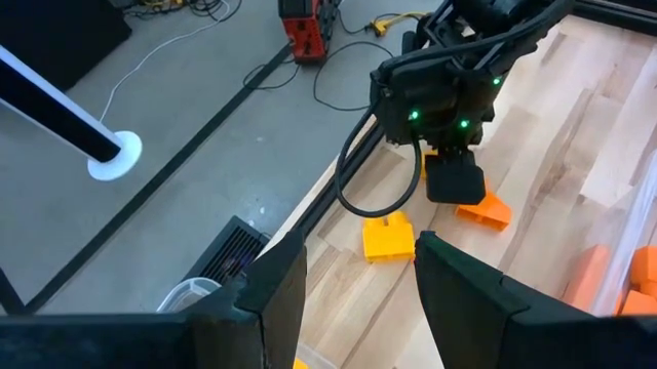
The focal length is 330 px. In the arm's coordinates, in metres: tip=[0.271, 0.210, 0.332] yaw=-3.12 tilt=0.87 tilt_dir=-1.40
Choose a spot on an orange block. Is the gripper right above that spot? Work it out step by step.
Orange block: at (591, 264)
Spot straight below the gripper: (389, 338)
Offset right in the image ≈ 0.229 m
Offset up in the image ≈ 0.067 m
Image right, in the arm's axes = (cos(yaw), sin(yaw)) = (cos(-3.12), sin(-3.12)) = (-1.000, -0.022)
Image up, in the arm's axes = (-sin(yaw), cos(yaw)) = (0.022, -1.000)
Move = offset right × image right + offset up × image up = 0.229 × (-1.000, -0.022) + 0.067 × (0.022, -1.000) = (-0.228, -0.072) m
Target = tip + move = (0.271, 0.210) + (-0.228, -0.072) = (0.043, 0.138) m
Distance to move = √((-0.228)² + (-0.072)²) = 0.239 m
Lined up (within 0.02 m)? 0.239 ≥ 0.02, so no
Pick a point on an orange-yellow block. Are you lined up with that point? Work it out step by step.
Orange-yellow block: at (388, 239)
Spot straight below the gripper: (389, 338)
Offset right in the image ≈ 0.008 m
Offset up in the image ≈ 0.113 m
Image right, in the arm's axes = (cos(yaw), sin(yaw)) = (cos(-3.12), sin(-3.12)) = (-1.000, -0.022)
Image up, in the arm's axes = (-sin(yaw), cos(yaw)) = (0.022, -1.000)
Move = offset right × image right + offset up × image up = 0.008 × (-1.000, -0.022) + 0.113 × (0.022, -1.000) = (-0.006, -0.113) m
Target = tip + move = (0.271, 0.210) + (-0.006, -0.113) = (0.265, 0.097) m
Distance to move = √((-0.006)² + (-0.113)²) = 0.113 m
Lined up (within 0.02 m)? 0.113 ≥ 0.02, so no
